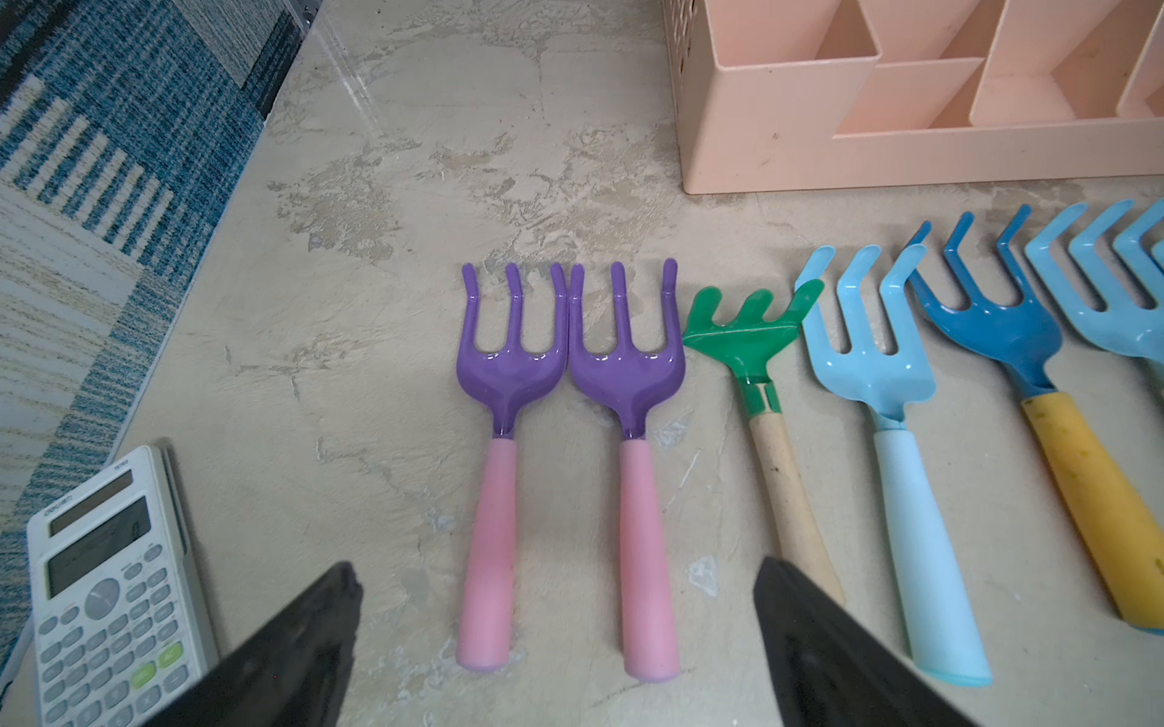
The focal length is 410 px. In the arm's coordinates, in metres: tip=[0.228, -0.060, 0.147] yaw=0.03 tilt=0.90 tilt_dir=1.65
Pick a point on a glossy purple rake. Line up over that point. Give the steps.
Glossy purple rake: at (507, 377)
Where the gripper would land: (581, 567)
Gap right in the picture ~ -0.045 m
Gap up in the picture ~ 0.100 m
Picture right, in the arm's axes = (cos(yaw), sin(yaw)) = (cos(0.03), sin(0.03)) = (1.000, 0.030)
Picture up, in the arm's axes = (-sin(yaw), cos(yaw)) = (-0.030, 1.000)
Move = gap right * picture right + gap up * picture up = -0.045 * (1.000, 0.030) + 0.100 * (-0.030, 1.000) = (-0.048, 0.099) m
New position = tip + move = (0.228, -0.060) + (-0.048, 0.099) = (0.180, 0.039) m
Distance to move = sqrt((-0.048)**2 + 0.099**2) = 0.110 m
Lined up before the move (within 0.02 m)? 0.110 >= 0.02, so no
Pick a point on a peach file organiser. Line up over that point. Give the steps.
Peach file organiser: at (826, 92)
Where the gripper would land: (581, 567)
Gap right in the picture ~ 0.143 m
Gap up in the picture ~ 0.223 m
Picture right, in the arm's axes = (cos(yaw), sin(yaw)) = (cos(0.03), sin(0.03)) = (1.000, 0.030)
Picture up, in the arm's axes = (-sin(yaw), cos(yaw)) = (-0.030, 1.000)
Move = gap right * picture right + gap up * picture up = 0.143 * (1.000, 0.030) + 0.223 * (-0.030, 1.000) = (0.136, 0.227) m
New position = tip + move = (0.228, -0.060) + (0.136, 0.227) = (0.364, 0.167) m
Distance to move = sqrt(0.136**2 + 0.227**2) = 0.265 m
Lined up before the move (within 0.02 m)? 0.265 >= 0.02, so no
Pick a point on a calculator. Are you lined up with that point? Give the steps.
Calculator: at (127, 649)
Where the gripper would land: (581, 567)
Gap right in the picture ~ -0.234 m
Gap up in the picture ~ -0.037 m
Picture right, in the arm's axes = (cos(yaw), sin(yaw)) = (cos(0.03), sin(0.03)) = (1.000, 0.030)
Picture up, in the arm's axes = (-sin(yaw), cos(yaw)) = (-0.030, 1.000)
Move = gap right * picture right + gap up * picture up = -0.234 * (1.000, 0.030) + (-0.037) * (-0.030, 1.000) = (-0.233, -0.044) m
New position = tip + move = (0.228, -0.060) + (-0.233, -0.044) = (-0.005, -0.104) m
Distance to move = sqrt((-0.233)**2 + (-0.044)**2) = 0.237 m
Lined up (within 0.02 m)? 0.237 >= 0.02, so no
